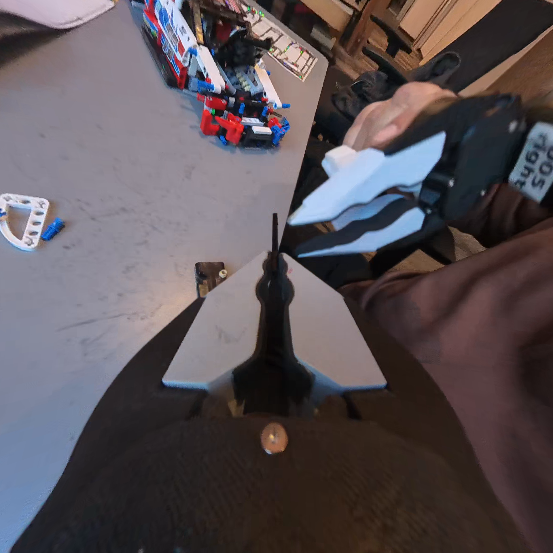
From the camera's viewpoint, is the thin black lego beam at 275,230 closer in than the grey table at 119,149? (Y/N) Y
From the camera's viewpoint, is the blue pin at 52,228 closer in than the spot at 146,130? (Y/N) Y
From the camera's viewpoint, is the spot at 133,184 closer in than the spot at 76,346? (Y/N) N
From the camera's viewpoint, is the spot at 482,351 closer in than the spot at 58,54? (Y/N) Y
From the camera's viewpoint, is the spot at 524,310 closer in than the spot at 320,98? (Y/N) Y
How far are the grey table at 119,149 and the thin black lego beam at 275,230 from each other? 164 mm
